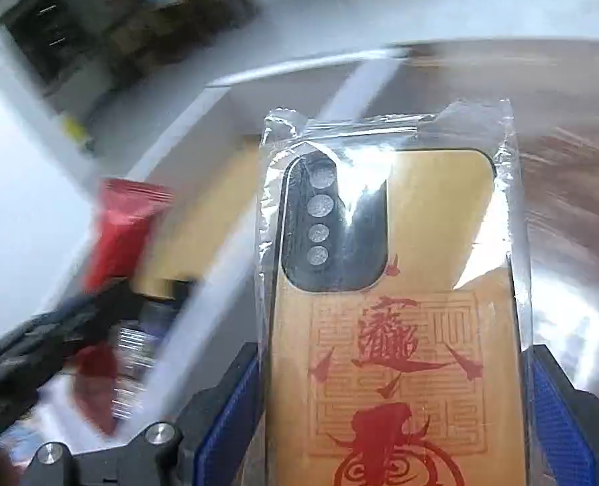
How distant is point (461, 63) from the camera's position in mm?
440

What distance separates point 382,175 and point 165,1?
522.6 cm

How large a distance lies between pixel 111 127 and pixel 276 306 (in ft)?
14.55

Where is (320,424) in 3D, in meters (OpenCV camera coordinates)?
(0.004, 0.046, 0.099)

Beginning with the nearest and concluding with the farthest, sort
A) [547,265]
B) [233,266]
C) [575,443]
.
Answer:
[575,443]
[547,265]
[233,266]

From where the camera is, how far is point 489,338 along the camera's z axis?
96mm

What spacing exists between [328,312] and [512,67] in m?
0.42

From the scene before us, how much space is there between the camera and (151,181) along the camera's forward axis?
0.52 m

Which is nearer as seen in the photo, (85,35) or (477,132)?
(477,132)

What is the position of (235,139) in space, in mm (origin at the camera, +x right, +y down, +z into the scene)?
(-99, -150, 600)

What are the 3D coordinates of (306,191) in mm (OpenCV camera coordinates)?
(2, -15, 124)

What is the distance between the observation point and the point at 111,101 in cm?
465.4

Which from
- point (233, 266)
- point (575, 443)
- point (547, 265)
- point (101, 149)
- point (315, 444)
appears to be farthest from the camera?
point (101, 149)

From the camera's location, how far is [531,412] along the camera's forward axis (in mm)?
88

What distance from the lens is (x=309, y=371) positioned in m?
0.10

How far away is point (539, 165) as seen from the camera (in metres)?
0.28

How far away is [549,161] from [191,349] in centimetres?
30.6

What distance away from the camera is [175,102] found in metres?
3.30

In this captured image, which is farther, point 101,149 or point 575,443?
point 101,149

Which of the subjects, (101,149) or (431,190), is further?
(101,149)

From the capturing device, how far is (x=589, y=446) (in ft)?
0.20

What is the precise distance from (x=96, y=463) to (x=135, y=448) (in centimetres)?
1.3

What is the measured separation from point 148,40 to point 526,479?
17.619ft
